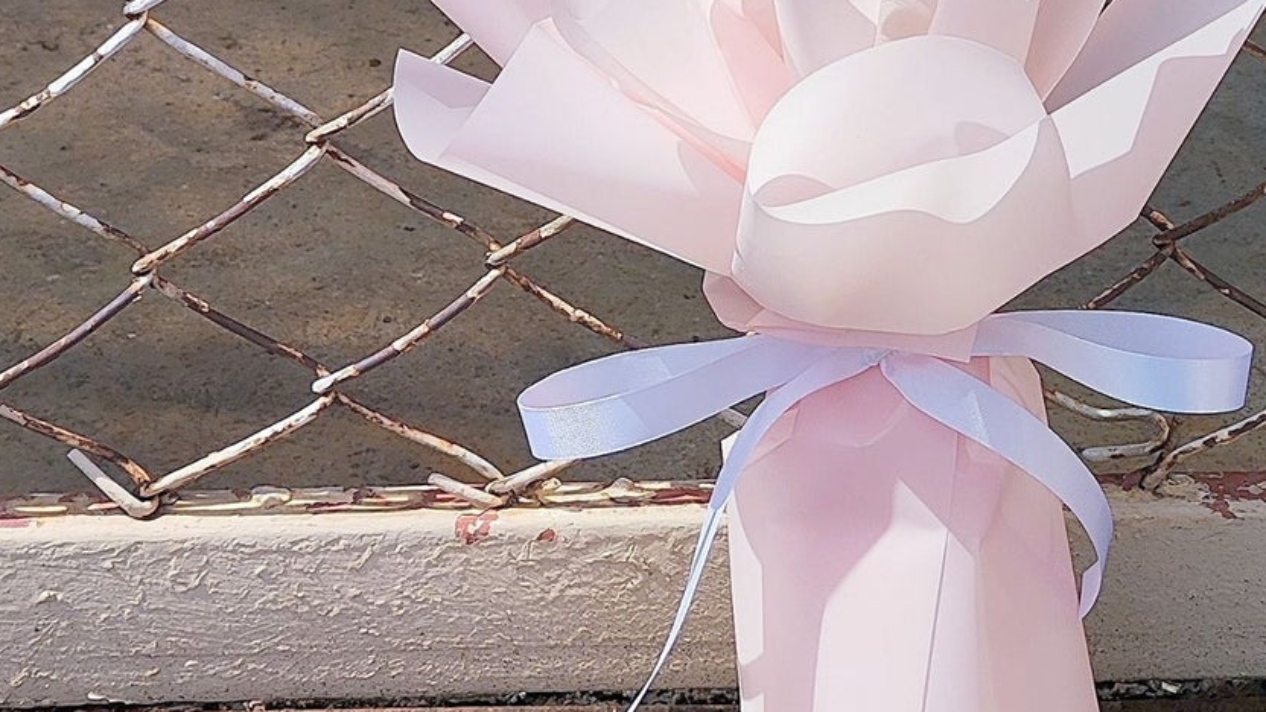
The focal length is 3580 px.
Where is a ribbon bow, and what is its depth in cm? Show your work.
Pixel: (919, 378)
Edge pixels: (543, 457), (1242, 338)
Apparent size = √((1242 − 543)² + (457 − 338)²) = 709 px
Physical size ≈ 17.6 cm
Depth = focal length × physical size ÷ apparent size = 3580 × 17.6 ÷ 709 = 88.9 cm
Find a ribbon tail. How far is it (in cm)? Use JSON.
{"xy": [693, 581], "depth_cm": 90.6}
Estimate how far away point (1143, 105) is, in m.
0.838
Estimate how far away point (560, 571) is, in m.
1.060
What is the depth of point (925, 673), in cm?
90.0
